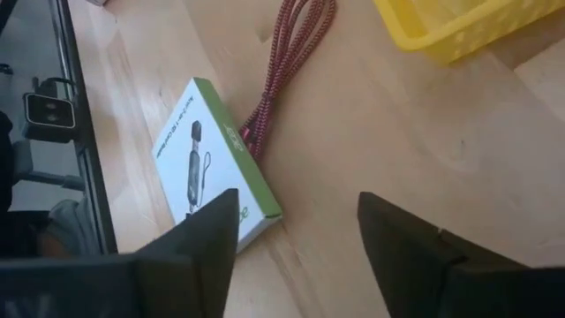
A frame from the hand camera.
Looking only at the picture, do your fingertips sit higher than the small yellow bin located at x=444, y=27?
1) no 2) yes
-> 1
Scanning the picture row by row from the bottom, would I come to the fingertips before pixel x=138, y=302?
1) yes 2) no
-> 2
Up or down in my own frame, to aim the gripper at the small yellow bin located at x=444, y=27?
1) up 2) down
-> 1
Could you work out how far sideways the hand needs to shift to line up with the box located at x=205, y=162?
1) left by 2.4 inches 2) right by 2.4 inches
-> 1
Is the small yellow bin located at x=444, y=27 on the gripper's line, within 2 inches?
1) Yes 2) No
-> 2
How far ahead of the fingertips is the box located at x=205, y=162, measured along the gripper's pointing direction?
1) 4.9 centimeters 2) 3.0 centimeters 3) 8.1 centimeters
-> 3
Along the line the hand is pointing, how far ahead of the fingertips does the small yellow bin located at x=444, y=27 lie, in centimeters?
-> 0.7 centimeters
